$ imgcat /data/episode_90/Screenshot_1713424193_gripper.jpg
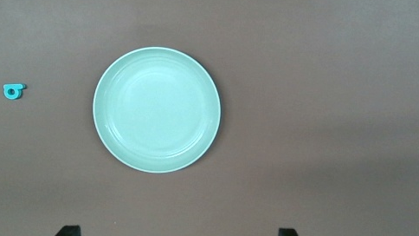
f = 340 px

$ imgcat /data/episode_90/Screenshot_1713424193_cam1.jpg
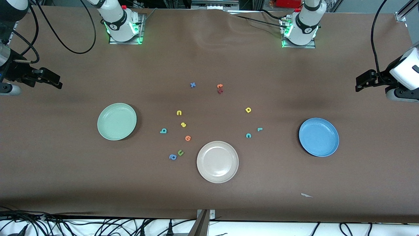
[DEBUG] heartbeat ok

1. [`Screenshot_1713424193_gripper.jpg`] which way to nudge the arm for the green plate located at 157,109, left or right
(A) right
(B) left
B
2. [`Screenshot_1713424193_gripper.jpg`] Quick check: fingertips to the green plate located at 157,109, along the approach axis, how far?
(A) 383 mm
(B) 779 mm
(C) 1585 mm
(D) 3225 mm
A
